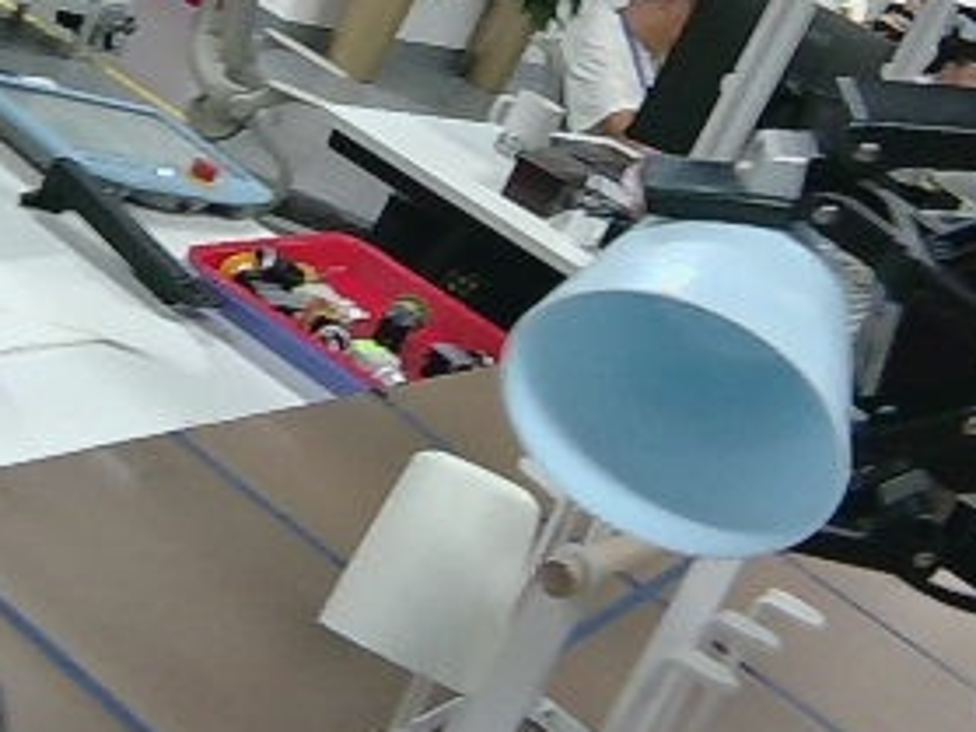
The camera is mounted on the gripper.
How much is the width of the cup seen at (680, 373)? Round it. 9 cm.
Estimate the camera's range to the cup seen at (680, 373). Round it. 43 cm.
